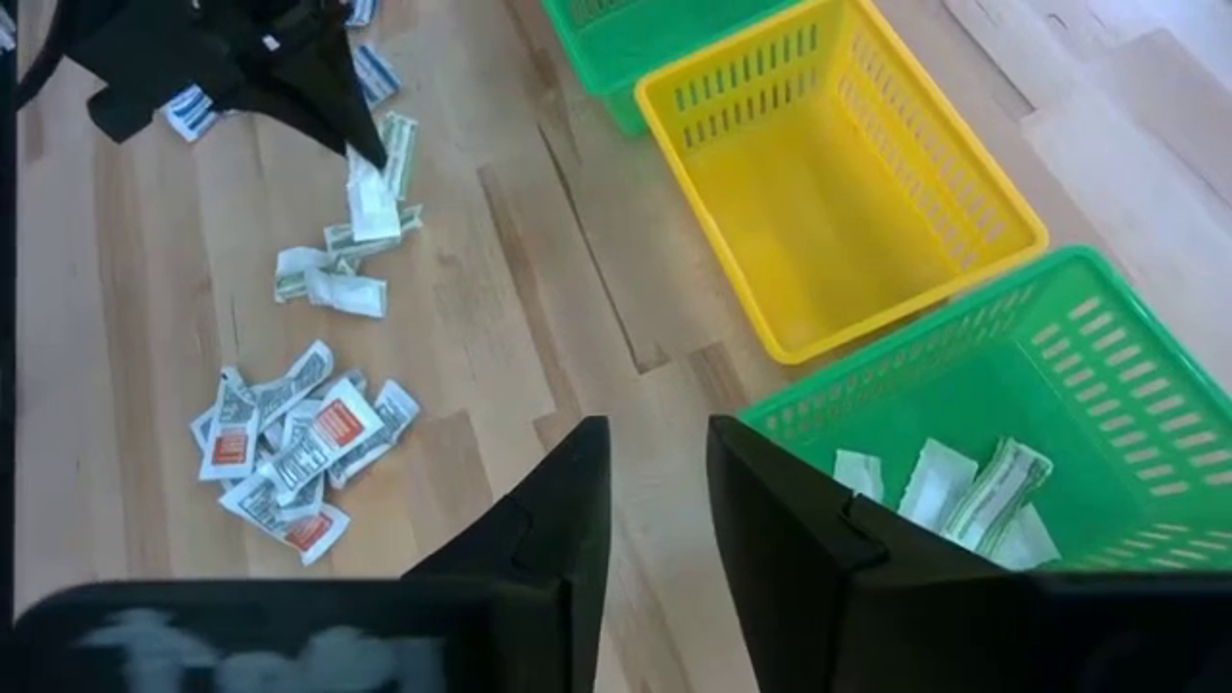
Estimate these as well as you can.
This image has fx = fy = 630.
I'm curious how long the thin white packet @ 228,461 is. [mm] 49 mm end to end.
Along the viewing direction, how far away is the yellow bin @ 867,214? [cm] Estimated at 30.6 cm.
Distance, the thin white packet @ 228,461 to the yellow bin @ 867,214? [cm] Straight line: 35.2 cm.
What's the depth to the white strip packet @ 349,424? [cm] That's 31.8 cm.
